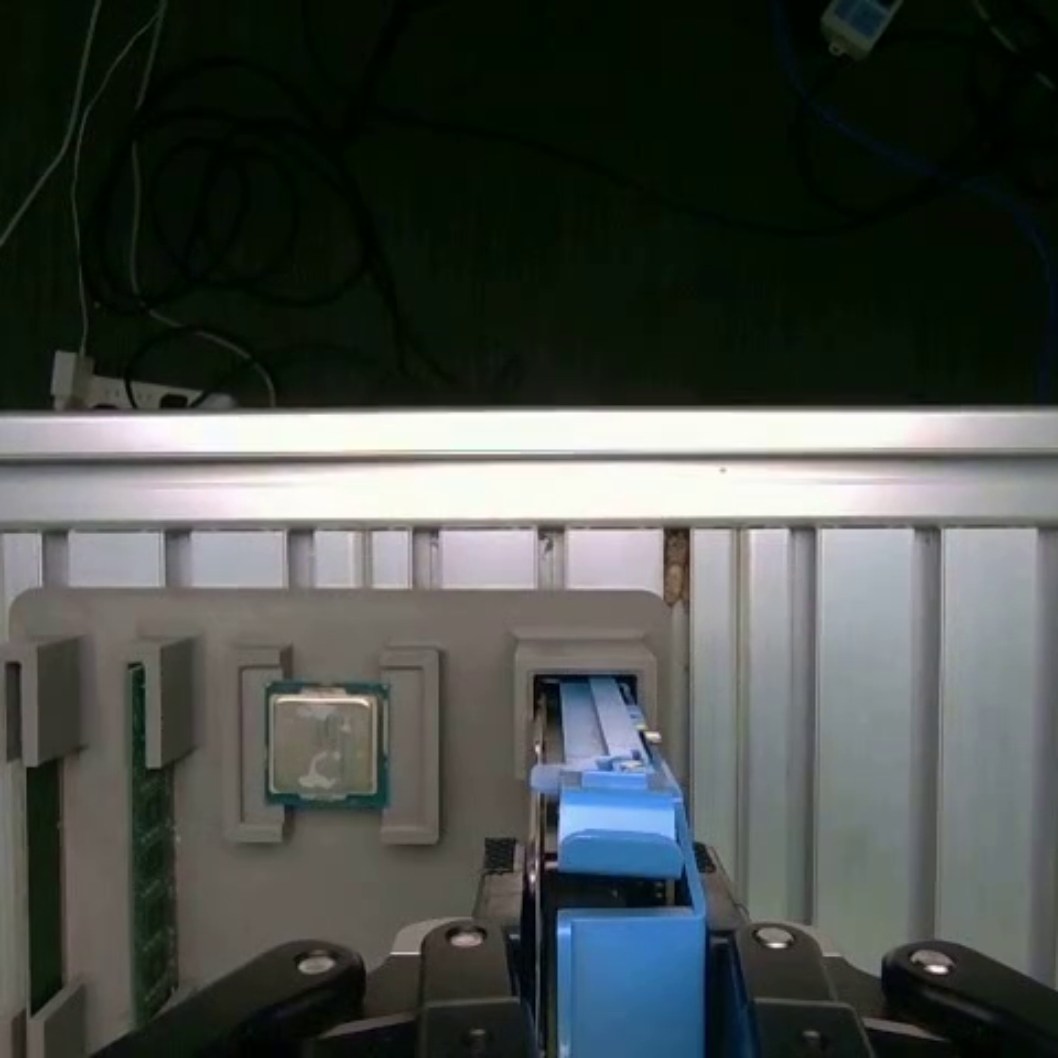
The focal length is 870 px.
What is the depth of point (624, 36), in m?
1.090
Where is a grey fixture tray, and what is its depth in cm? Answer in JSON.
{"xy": [444, 629], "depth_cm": 27.1}
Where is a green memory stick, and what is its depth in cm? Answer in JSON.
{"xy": [155, 860], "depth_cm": 26.0}
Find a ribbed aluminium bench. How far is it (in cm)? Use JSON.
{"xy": [951, 726], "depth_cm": 28.0}
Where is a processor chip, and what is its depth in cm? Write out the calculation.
Location: (329, 743)
Edge pixels: (265, 745), (386, 745)
Apparent span = 386 - 265 = 121 px
Physical span ~ 3.6 cm
Distance from the camera = focal length * physical span / apparent span = 870 * 3.6 / 121 = 25.9 cm
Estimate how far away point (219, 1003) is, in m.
0.096
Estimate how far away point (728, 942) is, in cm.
11.5
